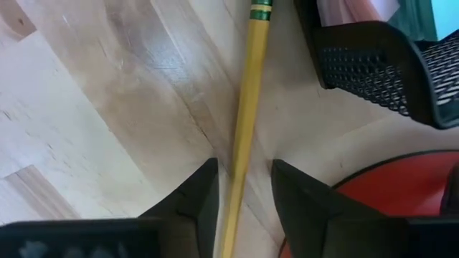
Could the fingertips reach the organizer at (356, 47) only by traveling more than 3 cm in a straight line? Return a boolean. True
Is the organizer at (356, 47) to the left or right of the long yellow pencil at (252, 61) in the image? Right.
